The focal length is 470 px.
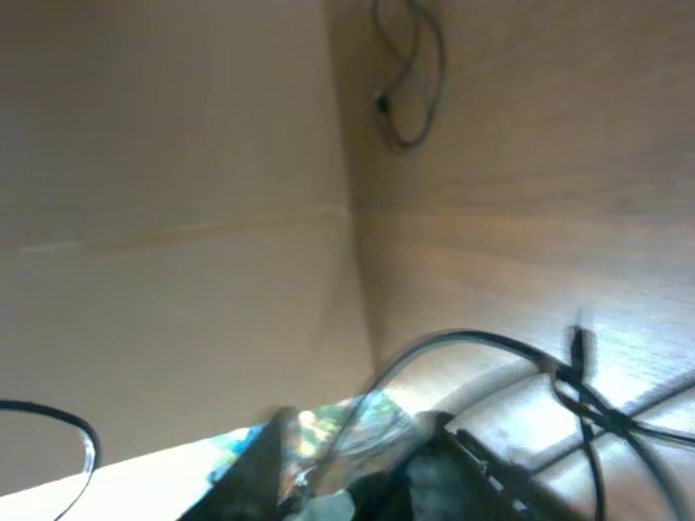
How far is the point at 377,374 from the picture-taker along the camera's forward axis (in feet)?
3.250

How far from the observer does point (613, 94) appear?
338 millimetres

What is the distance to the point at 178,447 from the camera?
90.0cm

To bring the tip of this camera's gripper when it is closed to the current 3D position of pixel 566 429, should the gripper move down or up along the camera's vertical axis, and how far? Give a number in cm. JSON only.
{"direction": "down", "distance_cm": 13.1}

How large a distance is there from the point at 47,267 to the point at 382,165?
0.587 metres

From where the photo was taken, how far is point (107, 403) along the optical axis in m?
0.837

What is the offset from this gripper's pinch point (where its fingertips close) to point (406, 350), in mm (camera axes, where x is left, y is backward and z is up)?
(-100, -721, -123)

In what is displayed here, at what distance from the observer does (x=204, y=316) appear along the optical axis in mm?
885

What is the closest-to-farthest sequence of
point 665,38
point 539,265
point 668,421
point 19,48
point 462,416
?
point 665,38, point 668,421, point 539,265, point 462,416, point 19,48

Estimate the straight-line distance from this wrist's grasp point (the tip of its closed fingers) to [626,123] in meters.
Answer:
0.339

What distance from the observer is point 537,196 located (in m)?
0.434

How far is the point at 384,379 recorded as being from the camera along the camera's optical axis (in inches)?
37.21

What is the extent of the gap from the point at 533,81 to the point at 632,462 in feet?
1.109

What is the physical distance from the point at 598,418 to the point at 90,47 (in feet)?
2.989

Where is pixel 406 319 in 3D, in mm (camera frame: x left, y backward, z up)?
(-99, -790, -99)

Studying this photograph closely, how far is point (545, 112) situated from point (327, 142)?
1.923 feet

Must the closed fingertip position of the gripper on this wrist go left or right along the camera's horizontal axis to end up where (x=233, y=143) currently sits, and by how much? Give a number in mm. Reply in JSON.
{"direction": "left", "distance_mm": 214}

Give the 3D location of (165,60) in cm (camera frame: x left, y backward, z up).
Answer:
(32.0, -83.3, 35.4)

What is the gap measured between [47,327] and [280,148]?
514mm

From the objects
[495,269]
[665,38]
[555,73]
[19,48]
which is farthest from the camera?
[19,48]

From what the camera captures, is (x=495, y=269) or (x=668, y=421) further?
(x=495, y=269)

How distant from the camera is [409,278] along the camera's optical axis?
0.747 meters

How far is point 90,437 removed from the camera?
0.841 m

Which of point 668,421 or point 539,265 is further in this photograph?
point 539,265

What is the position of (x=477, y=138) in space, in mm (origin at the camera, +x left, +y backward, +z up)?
(-141, -507, 133)

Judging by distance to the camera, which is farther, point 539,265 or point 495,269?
point 495,269

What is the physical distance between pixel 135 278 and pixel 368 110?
1.647 feet
